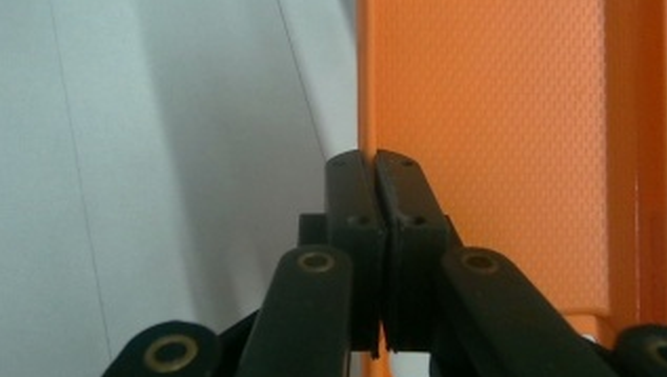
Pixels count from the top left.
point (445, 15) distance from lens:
9.8 centimeters
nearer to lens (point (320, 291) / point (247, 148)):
Point (320, 291)
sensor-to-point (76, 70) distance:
15.6 centimeters
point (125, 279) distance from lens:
14.6 centimeters
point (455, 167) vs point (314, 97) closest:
Point (455, 167)
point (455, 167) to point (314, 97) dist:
11.2 centimeters
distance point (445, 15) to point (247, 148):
10.2 centimeters
